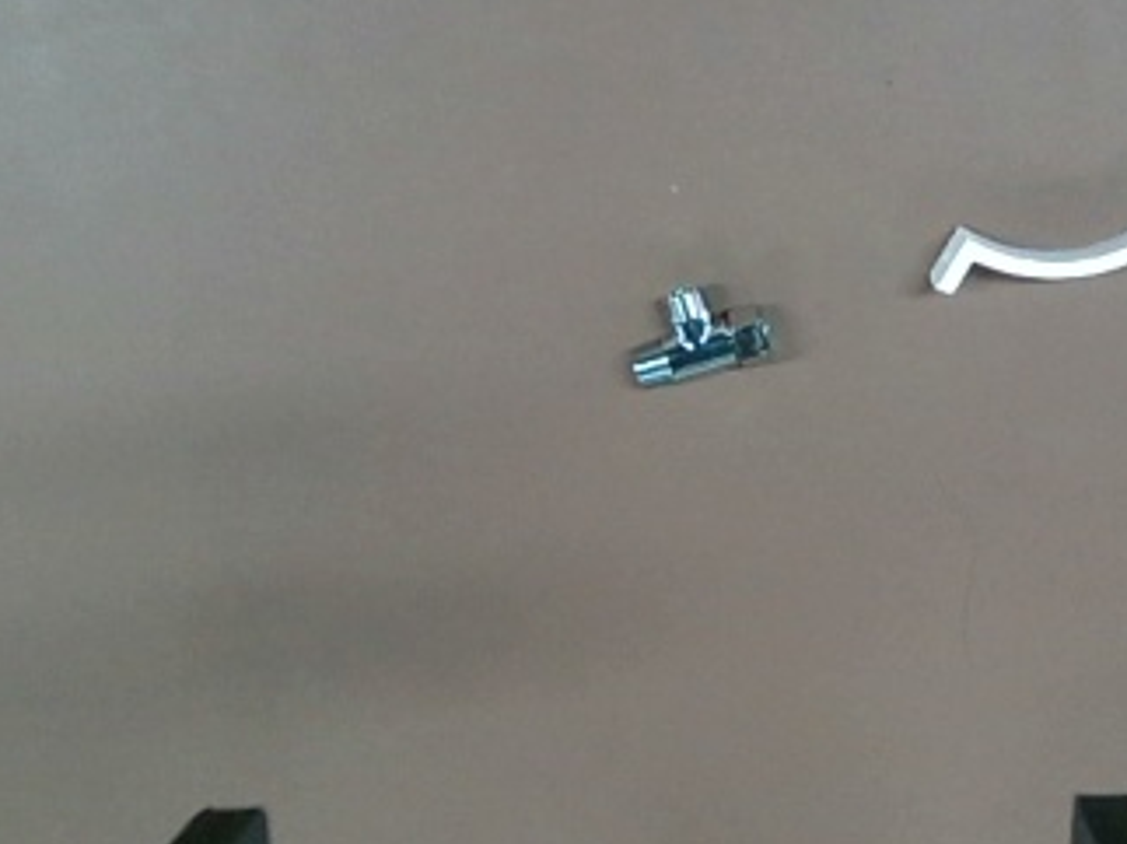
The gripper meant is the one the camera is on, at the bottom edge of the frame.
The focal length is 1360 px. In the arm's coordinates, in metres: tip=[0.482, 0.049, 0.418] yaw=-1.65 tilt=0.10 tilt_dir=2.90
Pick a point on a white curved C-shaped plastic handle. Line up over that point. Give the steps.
White curved C-shaped plastic handle: at (967, 253)
Spot straight below the gripper: (755, 279)
Error right in the picture ~ 0.088 m
Error up in the picture ~ 0.011 m
Picture right, in the arm's axes = (cos(yaw), sin(yaw)) = (cos(-1.65), sin(-1.65)) = (-0.079, -0.997)
Picture up, in the arm's axes = (-sin(yaw), cos(yaw)) = (0.997, -0.079)
Move = error right * picture right + error up * picture up = 0.088 * (-0.079, -0.997) + 0.011 * (0.997, -0.079) = (0.004, -0.089) m
Goal = tip + move = (0.482, 0.049) + (0.004, -0.089) = (0.486, -0.040) m
Length of the move = sqrt(0.004**2 + (-0.089)**2) = 0.089 m
Lined up already (within 0.02 m)? 0.089 >= 0.02, so no
